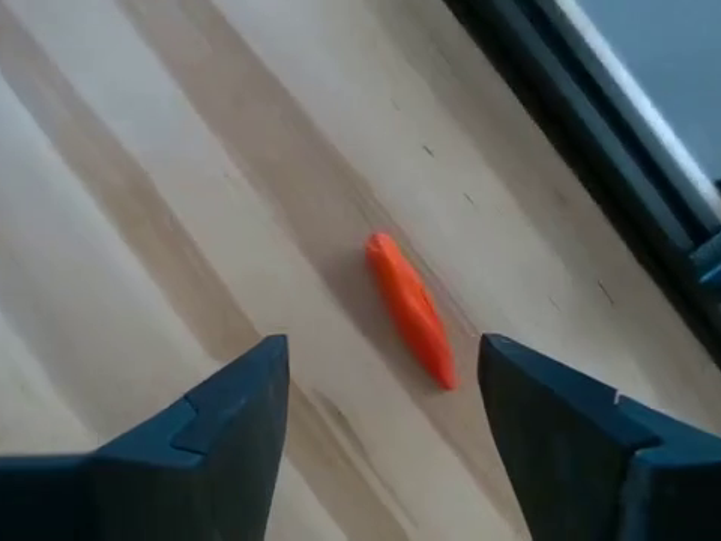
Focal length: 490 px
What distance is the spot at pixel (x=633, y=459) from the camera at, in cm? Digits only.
6.0
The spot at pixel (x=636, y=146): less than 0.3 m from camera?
Yes
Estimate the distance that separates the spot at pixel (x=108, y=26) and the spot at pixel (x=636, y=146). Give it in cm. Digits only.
18.2
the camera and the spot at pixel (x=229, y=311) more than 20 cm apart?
No
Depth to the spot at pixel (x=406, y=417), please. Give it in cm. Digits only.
16.4
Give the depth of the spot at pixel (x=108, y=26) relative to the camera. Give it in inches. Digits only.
6.3
